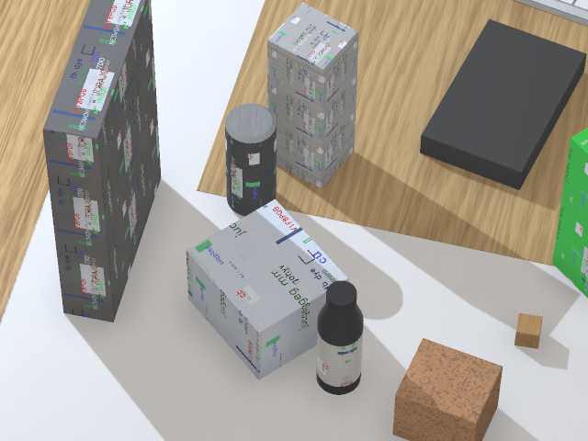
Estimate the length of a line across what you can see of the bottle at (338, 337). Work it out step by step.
True size: about 4.5 cm
Opposite edges: (317, 337), (362, 338)
Size in the image = sqrt((362 - 317)^2 + (338 - 337)^2) = 45 px
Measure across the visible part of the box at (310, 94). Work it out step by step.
True size: about 9.5 cm
Opposite edges: (267, 93), (355, 96)
Size in the image = sqrt((355 - 267)^2 + (96 - 93)^2) = 88 px
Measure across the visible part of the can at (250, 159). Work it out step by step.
True size: about 5.2 cm
Opposite edges: (226, 159), (276, 159)
Size in the image = 276 - 226 = 50 px
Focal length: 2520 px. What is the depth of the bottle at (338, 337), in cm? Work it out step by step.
Depth = focal length * true size / size in the image = 2520 * 4.5 / 45 = 252.0 cm
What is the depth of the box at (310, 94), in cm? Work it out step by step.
Depth = focal length * true size / size in the image = 2520 * 9.5 / 88 = 272.0 cm
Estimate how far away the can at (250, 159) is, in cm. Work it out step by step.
Depth = focal length * true size / size in the image = 2520 * 5.2 / 50 = 262.1 cm
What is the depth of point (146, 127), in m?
2.597
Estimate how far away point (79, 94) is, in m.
2.406
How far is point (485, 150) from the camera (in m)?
2.713
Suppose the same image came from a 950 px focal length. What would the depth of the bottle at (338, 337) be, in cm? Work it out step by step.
Depth = focal length * true size / size in the image = 950 * 4.5 / 45 = 95.0 cm
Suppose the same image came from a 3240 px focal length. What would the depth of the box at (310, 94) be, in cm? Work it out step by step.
Depth = focal length * true size / size in the image = 3240 * 9.5 / 88 = 349.8 cm
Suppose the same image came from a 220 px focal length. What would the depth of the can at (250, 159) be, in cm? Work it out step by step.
Depth = focal length * true size / size in the image = 220 * 5.2 / 50 = 22.9 cm
